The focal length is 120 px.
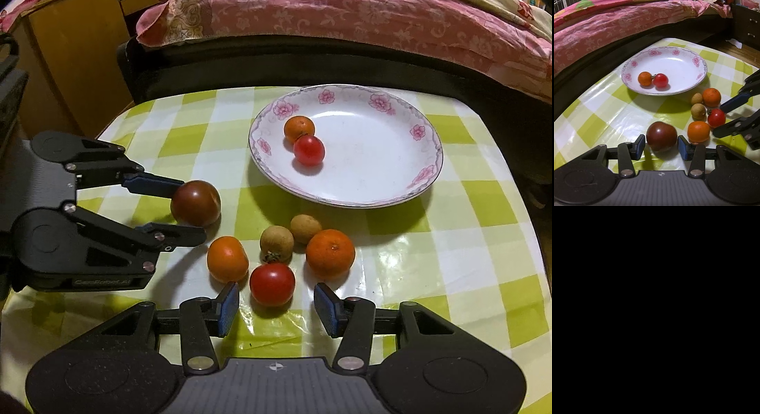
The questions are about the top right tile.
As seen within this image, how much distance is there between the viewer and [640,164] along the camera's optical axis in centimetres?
14.7

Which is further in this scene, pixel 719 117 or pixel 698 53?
pixel 698 53

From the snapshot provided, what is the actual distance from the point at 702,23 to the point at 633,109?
0.68 m

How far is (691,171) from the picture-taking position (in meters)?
0.06

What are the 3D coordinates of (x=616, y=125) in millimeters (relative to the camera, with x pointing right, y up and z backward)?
(-72, -38, -195)

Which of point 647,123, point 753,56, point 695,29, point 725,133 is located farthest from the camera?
point 753,56

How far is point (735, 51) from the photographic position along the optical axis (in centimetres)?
88.1

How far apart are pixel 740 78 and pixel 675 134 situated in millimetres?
231

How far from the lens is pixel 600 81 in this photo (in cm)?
27.3

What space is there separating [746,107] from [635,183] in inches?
9.07

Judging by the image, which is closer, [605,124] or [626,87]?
[605,124]

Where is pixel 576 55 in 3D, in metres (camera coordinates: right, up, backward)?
(-0.200, 0.120, -0.226)

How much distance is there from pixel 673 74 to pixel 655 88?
0.193 feet

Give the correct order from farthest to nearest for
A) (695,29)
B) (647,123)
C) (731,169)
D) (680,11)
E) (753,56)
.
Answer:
(753,56) → (695,29) → (680,11) → (647,123) → (731,169)

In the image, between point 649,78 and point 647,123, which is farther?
point 649,78

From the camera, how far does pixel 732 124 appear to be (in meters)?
0.12

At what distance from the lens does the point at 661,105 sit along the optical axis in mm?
213

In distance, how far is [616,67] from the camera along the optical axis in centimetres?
31.0

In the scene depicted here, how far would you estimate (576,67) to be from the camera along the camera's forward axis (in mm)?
241

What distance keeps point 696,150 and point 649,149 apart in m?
0.09

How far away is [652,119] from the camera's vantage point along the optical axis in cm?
19.6

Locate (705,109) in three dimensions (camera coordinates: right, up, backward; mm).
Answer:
(78, -11, -179)

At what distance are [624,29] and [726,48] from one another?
1036mm
